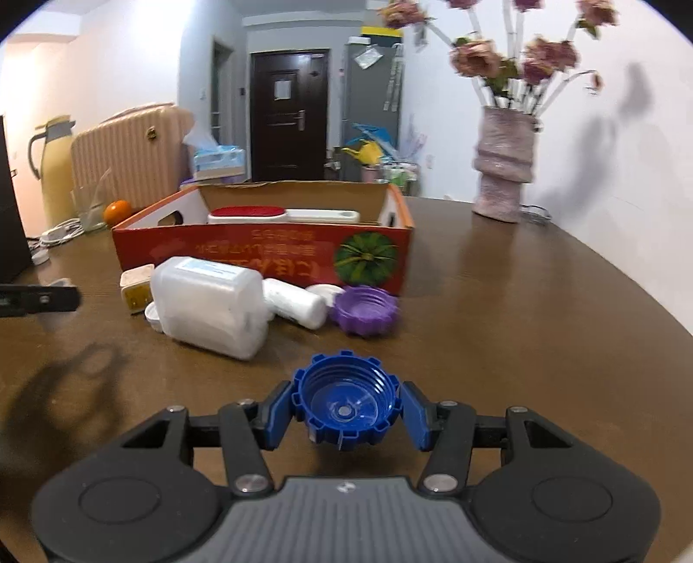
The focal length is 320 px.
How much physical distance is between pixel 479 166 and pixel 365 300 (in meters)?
0.500

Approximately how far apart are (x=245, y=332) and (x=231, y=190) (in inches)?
14.26

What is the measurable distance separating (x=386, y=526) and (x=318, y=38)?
5.164m

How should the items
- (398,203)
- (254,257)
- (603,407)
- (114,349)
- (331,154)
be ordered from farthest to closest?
(331,154)
(398,203)
(254,257)
(114,349)
(603,407)

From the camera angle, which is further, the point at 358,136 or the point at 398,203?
the point at 358,136

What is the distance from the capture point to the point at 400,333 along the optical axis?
0.872 feet

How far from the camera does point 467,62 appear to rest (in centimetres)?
36.6

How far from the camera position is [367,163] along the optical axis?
2.501 m

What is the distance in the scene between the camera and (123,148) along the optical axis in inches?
19.37

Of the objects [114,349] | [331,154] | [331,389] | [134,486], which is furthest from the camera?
[331,154]

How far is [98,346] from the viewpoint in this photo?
8.99 inches

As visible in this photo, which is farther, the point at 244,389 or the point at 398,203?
the point at 398,203

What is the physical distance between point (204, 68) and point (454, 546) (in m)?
3.780

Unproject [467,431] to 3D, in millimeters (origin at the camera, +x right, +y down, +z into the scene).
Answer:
(32, 32, 78)

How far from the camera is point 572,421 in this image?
181 mm

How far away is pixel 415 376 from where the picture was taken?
223 mm

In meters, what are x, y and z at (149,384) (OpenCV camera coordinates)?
(-0.146, 0.053, 0.200)

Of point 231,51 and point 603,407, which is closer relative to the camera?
point 603,407

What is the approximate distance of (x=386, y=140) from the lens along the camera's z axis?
242.3 centimetres

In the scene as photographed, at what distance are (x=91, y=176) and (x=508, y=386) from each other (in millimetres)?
841

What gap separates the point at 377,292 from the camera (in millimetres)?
277

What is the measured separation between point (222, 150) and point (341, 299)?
0.469 m

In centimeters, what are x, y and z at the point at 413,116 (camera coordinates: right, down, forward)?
(50.5, -152.4, 213.2)
